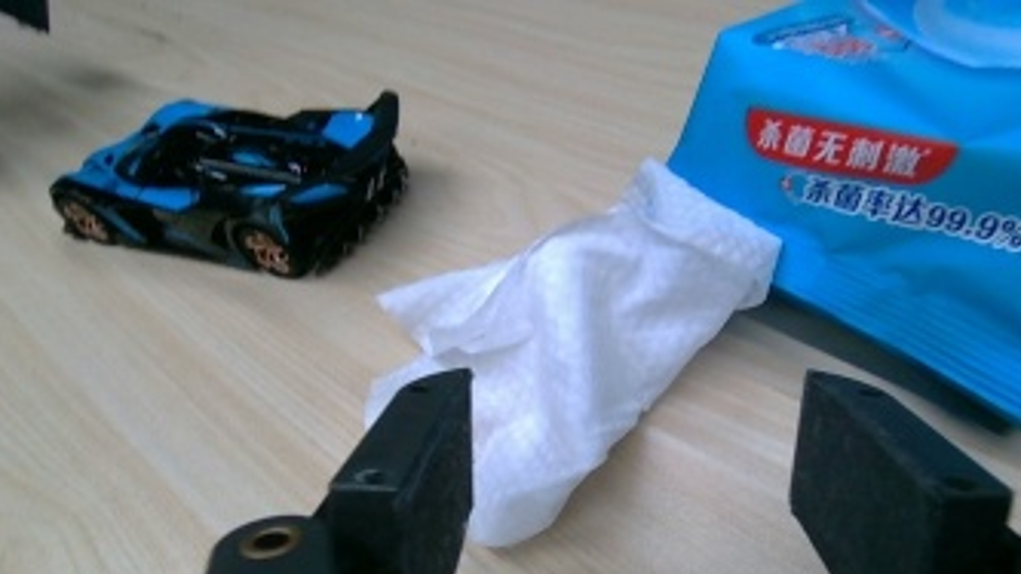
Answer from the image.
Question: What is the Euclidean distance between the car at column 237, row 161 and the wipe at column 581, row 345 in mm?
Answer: 162 mm

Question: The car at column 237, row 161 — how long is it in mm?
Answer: 127 mm

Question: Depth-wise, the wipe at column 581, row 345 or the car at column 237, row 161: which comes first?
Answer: the wipe

